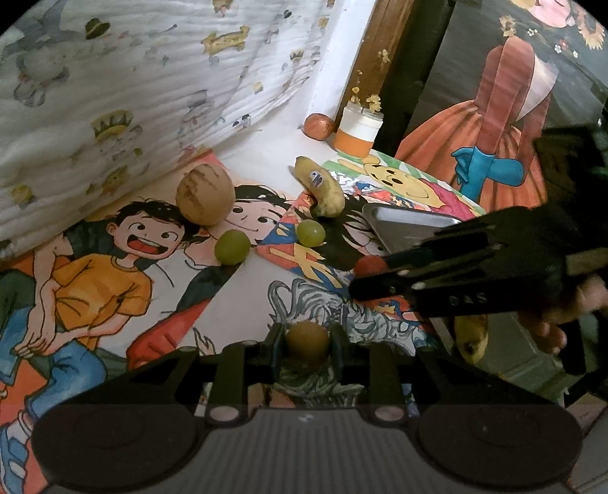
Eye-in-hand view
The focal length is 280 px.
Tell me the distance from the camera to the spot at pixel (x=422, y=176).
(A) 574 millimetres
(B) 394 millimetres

(A)

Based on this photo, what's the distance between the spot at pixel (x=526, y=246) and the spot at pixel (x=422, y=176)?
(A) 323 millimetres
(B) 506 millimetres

(B)

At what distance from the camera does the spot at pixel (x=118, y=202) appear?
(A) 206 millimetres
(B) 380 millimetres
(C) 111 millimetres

(A)

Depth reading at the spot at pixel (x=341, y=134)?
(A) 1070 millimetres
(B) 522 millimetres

(B)

